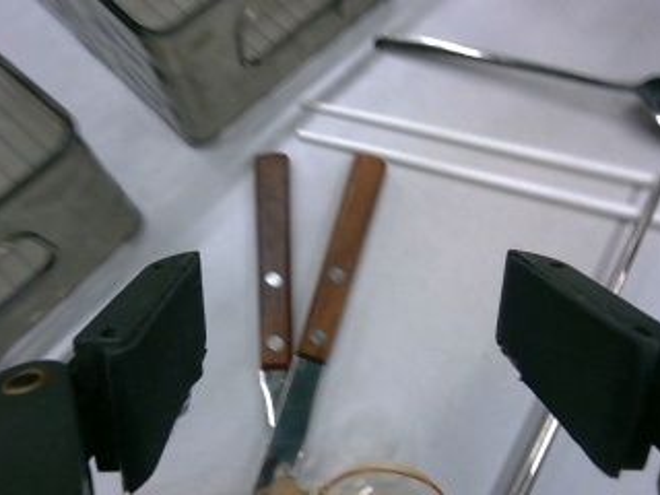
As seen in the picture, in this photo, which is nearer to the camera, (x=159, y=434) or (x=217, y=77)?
(x=159, y=434)

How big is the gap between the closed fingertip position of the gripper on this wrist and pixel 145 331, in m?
0.06

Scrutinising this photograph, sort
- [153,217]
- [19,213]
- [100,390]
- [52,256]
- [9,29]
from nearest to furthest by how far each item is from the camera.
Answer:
1. [100,390]
2. [19,213]
3. [52,256]
4. [153,217]
5. [9,29]

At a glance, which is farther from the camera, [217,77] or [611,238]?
[611,238]

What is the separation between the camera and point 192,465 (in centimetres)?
17.6

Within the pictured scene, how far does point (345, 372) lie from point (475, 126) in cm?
13.9

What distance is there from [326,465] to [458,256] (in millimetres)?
108

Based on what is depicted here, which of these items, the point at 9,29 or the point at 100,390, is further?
the point at 9,29

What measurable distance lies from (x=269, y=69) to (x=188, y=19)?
64 millimetres

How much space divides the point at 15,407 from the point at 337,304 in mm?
140

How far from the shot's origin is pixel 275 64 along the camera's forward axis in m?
0.21

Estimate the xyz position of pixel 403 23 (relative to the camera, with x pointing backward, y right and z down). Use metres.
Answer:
(-0.248, 0.040, -0.124)

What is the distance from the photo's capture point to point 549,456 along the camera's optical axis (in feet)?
0.61

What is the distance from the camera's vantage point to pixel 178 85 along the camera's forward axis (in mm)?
171

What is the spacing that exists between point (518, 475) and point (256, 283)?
0.14 m

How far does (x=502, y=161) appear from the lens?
0.742 feet

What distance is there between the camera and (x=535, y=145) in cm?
23.0

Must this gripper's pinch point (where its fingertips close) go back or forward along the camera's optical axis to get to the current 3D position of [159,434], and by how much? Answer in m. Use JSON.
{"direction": "back", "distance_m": 0.039}

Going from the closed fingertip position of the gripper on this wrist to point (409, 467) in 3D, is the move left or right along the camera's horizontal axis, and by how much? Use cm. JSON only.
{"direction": "right", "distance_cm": 2.6}

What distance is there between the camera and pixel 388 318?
0.653ft

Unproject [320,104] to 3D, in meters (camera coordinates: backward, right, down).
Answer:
(-0.229, -0.005, -0.073)

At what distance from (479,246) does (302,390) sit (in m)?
0.10

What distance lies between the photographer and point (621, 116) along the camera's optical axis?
239 millimetres

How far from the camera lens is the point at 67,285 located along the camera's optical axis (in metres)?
0.18

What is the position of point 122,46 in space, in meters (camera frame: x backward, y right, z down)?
(-0.172, -0.081, -0.079)

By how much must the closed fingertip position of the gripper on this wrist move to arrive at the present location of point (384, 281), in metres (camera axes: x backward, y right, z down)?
(-0.090, 0.018, 0.008)

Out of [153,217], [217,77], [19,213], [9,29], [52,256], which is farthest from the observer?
[9,29]
